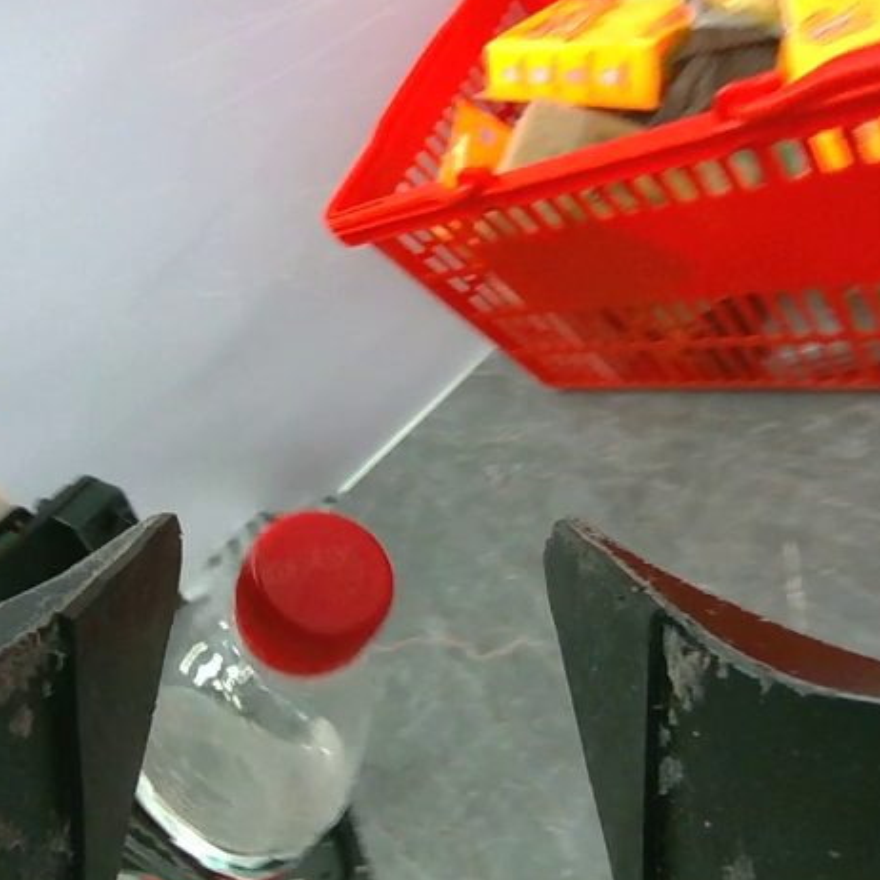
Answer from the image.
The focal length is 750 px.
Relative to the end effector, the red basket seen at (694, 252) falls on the right.
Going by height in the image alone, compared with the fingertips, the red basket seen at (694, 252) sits higher.
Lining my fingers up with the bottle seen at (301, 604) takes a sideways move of 1cm to the left.
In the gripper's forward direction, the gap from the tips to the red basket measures 24cm.
